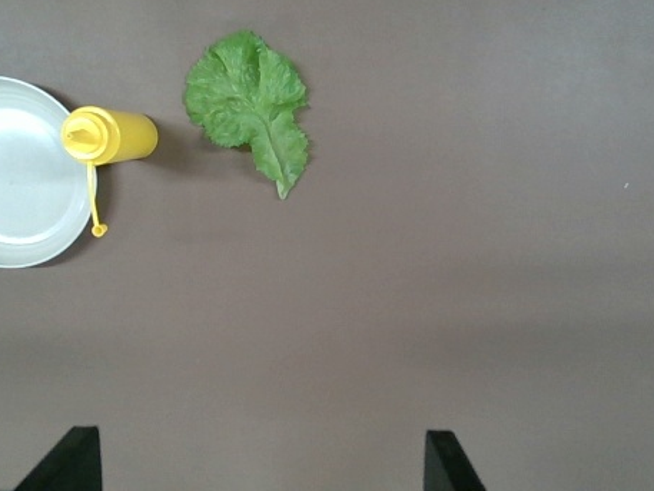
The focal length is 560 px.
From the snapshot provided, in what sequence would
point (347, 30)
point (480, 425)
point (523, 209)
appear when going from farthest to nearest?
point (480, 425) → point (523, 209) → point (347, 30)

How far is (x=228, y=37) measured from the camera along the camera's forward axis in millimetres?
563

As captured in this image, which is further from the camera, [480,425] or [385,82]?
[480,425]

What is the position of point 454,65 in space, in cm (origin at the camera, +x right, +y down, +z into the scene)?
(13.2, -18.8, 58.0)

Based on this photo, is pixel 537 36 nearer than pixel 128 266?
Yes

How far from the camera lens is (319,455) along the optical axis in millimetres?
671

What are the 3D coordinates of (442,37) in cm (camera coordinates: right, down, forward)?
(11.9, -21.5, 57.4)

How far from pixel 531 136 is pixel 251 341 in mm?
383

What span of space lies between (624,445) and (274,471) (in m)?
0.425

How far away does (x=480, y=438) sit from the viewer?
672 millimetres

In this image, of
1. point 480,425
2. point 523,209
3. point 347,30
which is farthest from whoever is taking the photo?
point 480,425

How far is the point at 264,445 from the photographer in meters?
0.667

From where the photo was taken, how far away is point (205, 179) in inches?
23.55

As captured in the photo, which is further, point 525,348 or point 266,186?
point 525,348

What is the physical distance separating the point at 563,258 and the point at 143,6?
52.6 centimetres

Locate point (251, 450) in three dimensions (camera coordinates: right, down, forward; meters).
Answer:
(-0.092, 0.248, 0.668)

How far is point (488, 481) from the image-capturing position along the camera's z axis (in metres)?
0.684

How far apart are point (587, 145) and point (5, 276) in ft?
2.175

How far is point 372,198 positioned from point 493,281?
0.166 metres

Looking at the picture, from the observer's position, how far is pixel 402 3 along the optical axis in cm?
56.5

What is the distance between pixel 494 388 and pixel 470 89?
0.343m

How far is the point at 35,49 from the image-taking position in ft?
1.847

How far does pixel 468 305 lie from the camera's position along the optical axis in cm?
63.6
